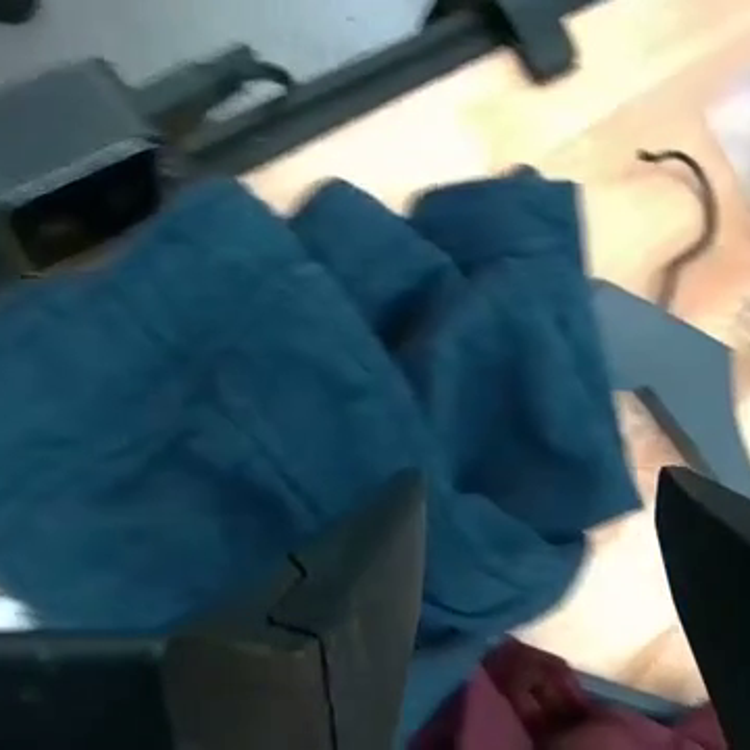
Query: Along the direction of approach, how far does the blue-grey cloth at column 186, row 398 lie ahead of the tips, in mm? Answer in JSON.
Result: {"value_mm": 41}
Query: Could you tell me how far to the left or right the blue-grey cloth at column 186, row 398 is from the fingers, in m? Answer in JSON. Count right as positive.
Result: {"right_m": -0.074}
